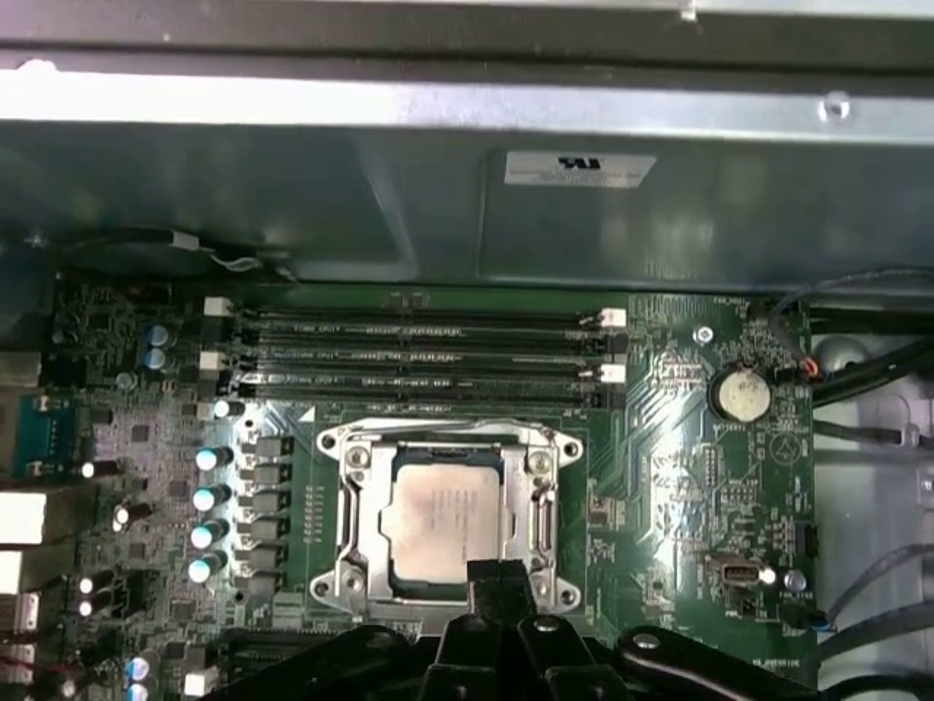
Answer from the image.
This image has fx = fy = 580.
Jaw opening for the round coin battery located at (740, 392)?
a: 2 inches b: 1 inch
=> b
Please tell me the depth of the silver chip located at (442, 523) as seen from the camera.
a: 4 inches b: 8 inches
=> b
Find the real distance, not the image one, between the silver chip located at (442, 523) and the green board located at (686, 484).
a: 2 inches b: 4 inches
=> b
